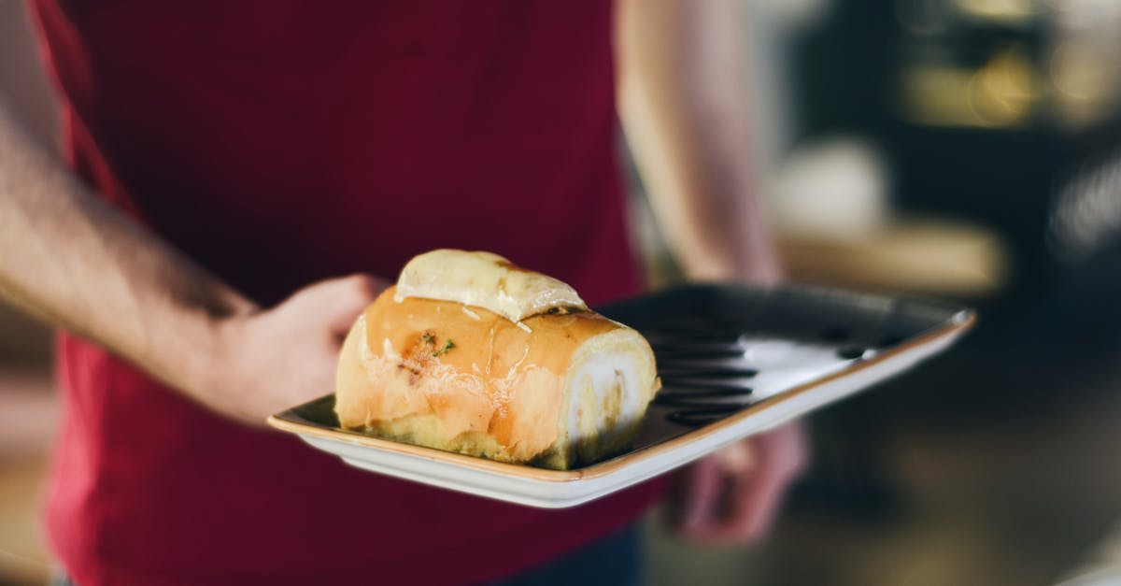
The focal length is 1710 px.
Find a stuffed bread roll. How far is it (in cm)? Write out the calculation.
Location: (492, 364)
Edge pixels: (344, 342), (656, 390)
Span in the image = sqrt((656 - 344)**2 + (390 - 342)**2) = 316 px
Real span ~ 11.5 cm
Depth = focal length * real span / span in the image = 1710 * 11.5 / 316 = 62.2 cm
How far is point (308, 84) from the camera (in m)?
0.773
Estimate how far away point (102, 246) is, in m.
0.702
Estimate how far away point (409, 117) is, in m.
0.793
